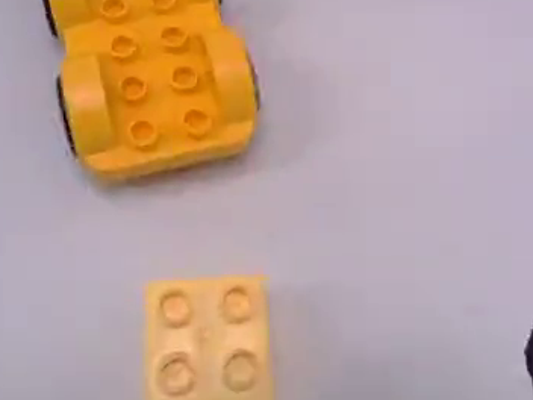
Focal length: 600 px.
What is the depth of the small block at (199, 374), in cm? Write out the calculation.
True size ≈ 3.1 cm
Edges: (146, 374), (271, 374)
Size in the image = 271 − 146 = 125 px
Distance from the camera = focal length × true size / size in the image = 600 × 3.1 / 125 = 14.9 cm
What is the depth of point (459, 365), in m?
0.170
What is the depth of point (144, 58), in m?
0.188
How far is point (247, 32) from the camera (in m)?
0.222
